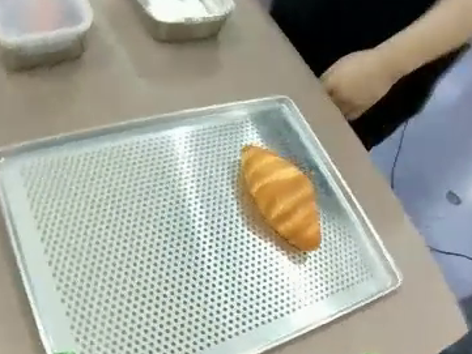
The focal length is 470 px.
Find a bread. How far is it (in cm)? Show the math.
Location: (280, 197)
Edges: (254, 146), (316, 247)
Size in the image = √((316 - 254)² + (247 - 146)²) = 119 px
Real size ≈ 13.9 cm
Distance from the camera = focal length × real size / size in the image = 470 × 13.9 / 119 = 54.9 cm
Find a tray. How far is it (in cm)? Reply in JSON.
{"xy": [151, 259], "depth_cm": 48.4}
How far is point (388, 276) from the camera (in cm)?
55.6
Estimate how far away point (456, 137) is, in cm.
222.9
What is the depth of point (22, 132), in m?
0.518
